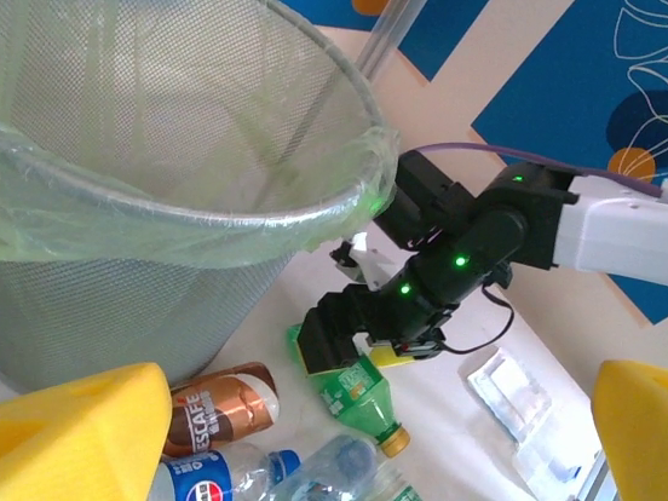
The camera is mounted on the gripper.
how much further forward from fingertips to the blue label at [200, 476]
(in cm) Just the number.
15.2
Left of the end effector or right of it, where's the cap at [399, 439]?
right
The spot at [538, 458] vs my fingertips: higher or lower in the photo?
lower
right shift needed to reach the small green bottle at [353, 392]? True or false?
false
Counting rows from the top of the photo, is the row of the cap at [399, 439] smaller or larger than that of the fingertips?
larger
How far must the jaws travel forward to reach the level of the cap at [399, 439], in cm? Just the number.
24.6
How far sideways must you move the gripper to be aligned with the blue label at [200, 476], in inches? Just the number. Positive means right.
-5.0
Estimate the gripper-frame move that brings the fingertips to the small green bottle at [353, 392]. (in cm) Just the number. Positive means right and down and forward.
-2.1, 28.0, 26.3
